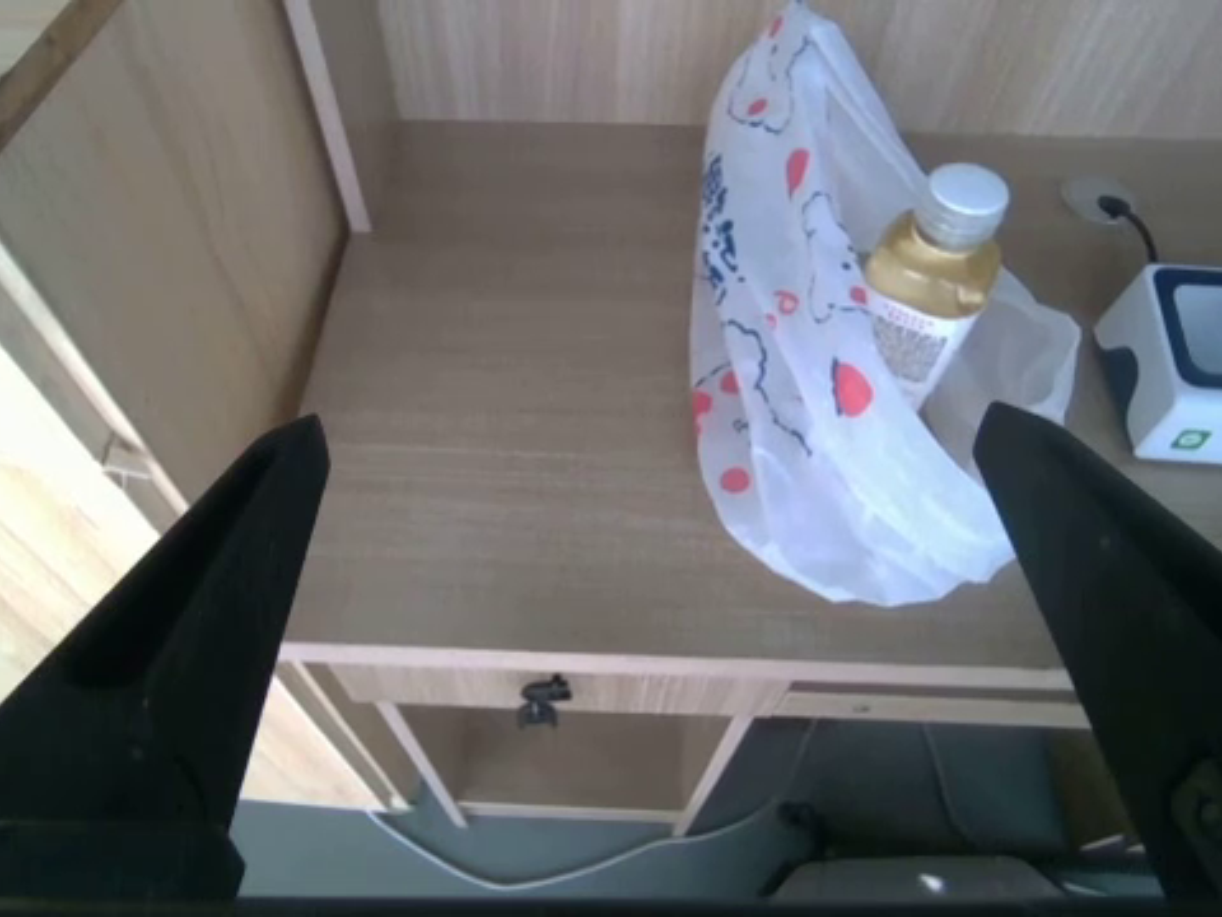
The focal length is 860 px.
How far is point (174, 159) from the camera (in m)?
0.423
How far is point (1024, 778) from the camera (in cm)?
112.0
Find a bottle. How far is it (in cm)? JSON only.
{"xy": [935, 258], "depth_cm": 42.1}
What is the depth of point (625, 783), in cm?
101.2
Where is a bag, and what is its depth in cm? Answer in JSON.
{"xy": [851, 497], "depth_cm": 44.4}
